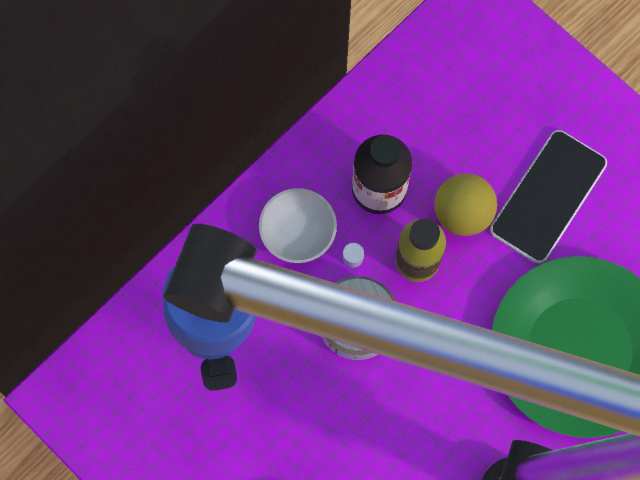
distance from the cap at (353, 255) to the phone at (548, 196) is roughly 0.22 metres
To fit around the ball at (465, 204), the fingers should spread 0.07 metres.
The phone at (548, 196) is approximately 0.07 metres in width.
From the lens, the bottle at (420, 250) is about 1.52 metres away.
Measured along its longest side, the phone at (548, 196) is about 0.14 metres.
